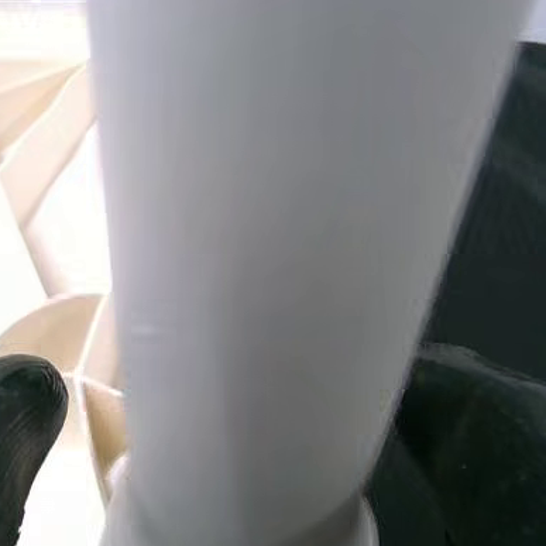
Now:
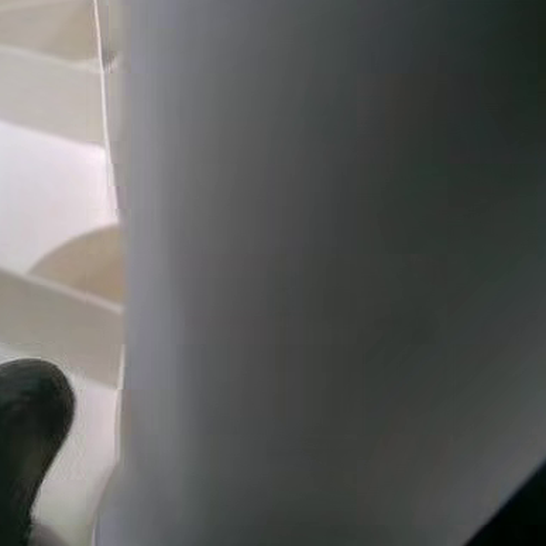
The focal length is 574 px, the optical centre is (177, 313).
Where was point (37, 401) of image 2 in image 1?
on the gripper
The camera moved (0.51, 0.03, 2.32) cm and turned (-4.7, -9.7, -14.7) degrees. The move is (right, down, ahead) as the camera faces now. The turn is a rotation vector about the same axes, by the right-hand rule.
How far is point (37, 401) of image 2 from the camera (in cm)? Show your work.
Match in image 1: it moves with the camera, so can't triangulate
Depth: about 7.9 cm
